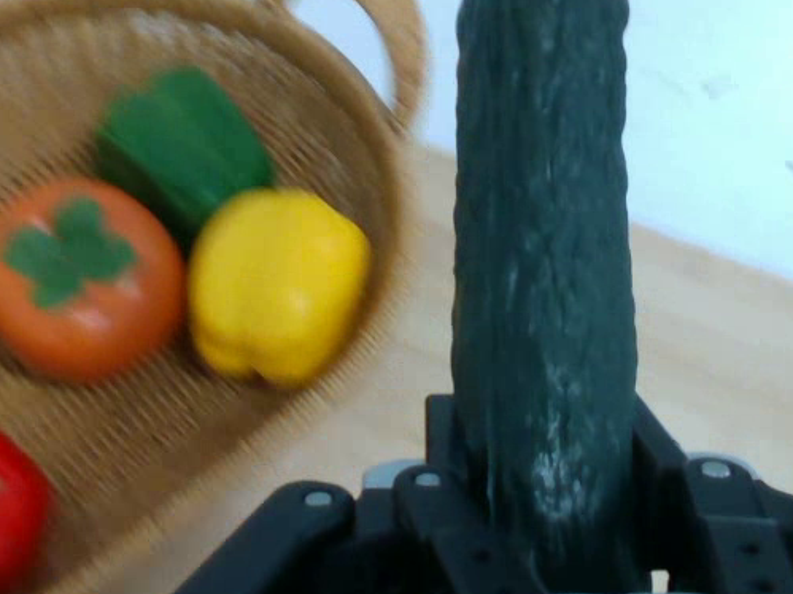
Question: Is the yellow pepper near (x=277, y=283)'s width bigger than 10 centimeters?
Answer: No

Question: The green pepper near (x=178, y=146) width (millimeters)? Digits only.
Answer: 64

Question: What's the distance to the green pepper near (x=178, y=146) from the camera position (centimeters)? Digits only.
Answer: 44.1

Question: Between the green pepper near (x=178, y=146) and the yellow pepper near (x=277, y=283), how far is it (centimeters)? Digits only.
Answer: 8.8

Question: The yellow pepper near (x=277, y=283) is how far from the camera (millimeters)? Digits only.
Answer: 406

